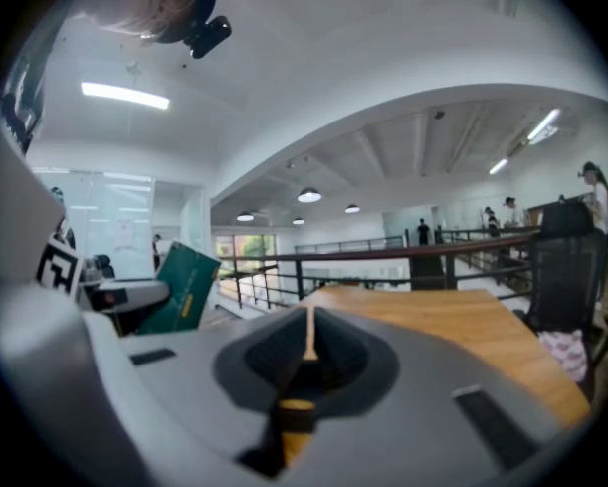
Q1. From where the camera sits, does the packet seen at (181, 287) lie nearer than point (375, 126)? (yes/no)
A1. Yes.

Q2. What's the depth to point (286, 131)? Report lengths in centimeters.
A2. The camera is 147.7 cm from point (286, 131).

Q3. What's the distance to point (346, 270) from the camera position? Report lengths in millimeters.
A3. 6892 mm.

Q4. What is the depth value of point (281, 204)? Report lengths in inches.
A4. It's 289.3 in away.

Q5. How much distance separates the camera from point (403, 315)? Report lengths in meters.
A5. I'd estimate 0.532 m.

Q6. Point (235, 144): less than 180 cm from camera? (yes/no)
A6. No.

